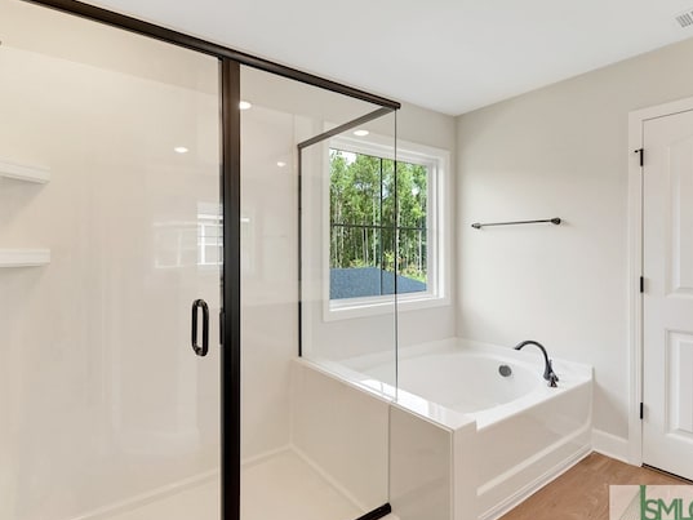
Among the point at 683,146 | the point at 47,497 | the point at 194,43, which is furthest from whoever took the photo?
the point at 683,146

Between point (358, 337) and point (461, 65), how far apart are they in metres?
1.79

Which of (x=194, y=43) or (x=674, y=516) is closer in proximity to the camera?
(x=194, y=43)

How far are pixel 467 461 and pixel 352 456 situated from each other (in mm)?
623

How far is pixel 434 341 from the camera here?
310 cm

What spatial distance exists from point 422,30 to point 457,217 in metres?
1.59

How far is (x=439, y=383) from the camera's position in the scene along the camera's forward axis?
284 cm

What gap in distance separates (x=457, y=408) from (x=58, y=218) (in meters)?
2.63

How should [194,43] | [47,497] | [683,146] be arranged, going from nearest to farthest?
[194,43]
[47,497]
[683,146]

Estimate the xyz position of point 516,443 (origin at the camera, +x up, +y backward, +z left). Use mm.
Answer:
(-924, -1955, -854)

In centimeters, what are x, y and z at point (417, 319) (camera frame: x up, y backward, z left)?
(-47, -302, -55)

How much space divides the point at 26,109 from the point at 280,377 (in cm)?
178

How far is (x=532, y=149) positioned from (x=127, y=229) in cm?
262

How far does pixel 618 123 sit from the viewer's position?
7.74 ft

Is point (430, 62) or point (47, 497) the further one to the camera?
point (430, 62)

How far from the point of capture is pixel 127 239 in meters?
1.78

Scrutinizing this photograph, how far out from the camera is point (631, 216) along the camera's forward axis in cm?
229

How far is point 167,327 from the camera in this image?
6.22 feet

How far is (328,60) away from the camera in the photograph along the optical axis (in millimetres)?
2276

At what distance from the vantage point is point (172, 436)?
1897 millimetres

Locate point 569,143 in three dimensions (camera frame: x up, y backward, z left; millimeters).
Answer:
(754, -2574, -1448)

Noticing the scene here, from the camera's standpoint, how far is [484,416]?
6.23 ft
